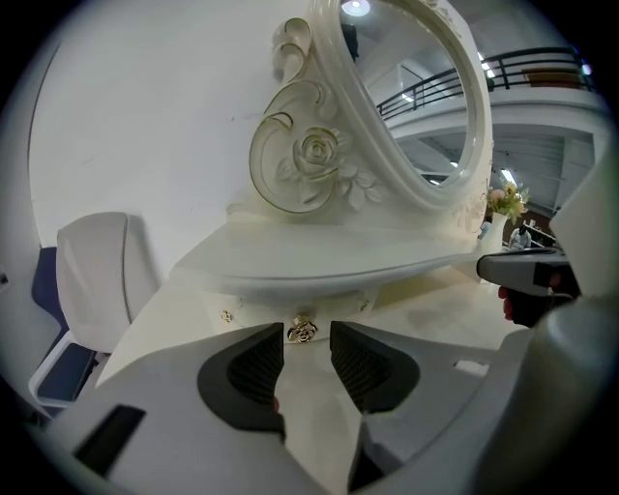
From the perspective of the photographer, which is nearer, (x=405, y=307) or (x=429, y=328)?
(x=429, y=328)

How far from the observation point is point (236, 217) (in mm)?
186

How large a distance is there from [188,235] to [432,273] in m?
0.511

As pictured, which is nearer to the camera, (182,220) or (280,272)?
(280,272)

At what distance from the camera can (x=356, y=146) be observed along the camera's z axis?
0.175m

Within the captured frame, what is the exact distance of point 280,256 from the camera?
0.353 feet

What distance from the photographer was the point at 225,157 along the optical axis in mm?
172

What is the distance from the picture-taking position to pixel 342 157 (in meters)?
0.180

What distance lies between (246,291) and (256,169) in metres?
0.144

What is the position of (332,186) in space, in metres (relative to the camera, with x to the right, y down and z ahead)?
(0.033, -0.086, 0.190)

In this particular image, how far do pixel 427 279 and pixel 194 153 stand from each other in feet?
1.574

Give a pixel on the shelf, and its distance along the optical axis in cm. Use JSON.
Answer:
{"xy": [318, 267], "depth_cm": 9.7}

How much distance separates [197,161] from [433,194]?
406mm

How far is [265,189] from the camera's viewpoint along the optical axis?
0.173 m

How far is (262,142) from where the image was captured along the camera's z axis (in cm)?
15.0

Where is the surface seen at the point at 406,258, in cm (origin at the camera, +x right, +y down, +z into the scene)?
(9.2, 1.0, 12.2)

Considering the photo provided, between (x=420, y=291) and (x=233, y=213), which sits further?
(x=420, y=291)

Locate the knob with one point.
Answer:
(302,331)

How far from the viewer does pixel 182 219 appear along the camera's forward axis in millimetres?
193
